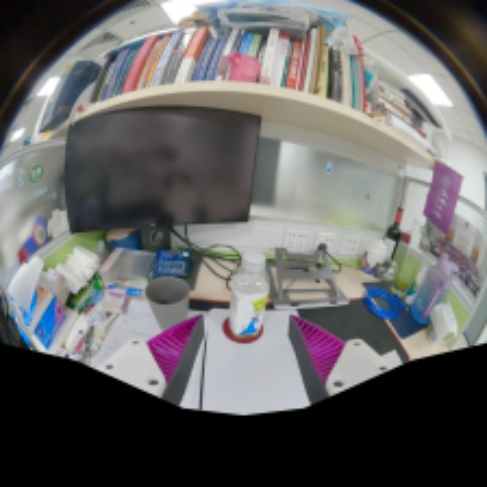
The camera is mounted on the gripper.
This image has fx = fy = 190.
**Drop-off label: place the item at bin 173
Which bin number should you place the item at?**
Bin 173

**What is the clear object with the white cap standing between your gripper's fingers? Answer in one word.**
Bottle

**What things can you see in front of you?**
I can see a shelf of books, a monitor, a grey cup, a capped bottle, a metal stand, cables, wall sockets, a purple pennant and assorted desk clutter.

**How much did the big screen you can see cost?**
I can't tell the screen's price from a photo.

**Planning a pinch grasp on the small white bottle seen at x=246, y=301: how wide is it? In millimeters, please.**
63 mm

**Let me know the depth of the white sheet seen at x=244, y=388. In millimeters, please.**
252 mm

**Quick check: how far is the white sheet seen at x=244, y=388 from the small white bottle seen at x=246, y=301? In millimeters, please.**
160 mm

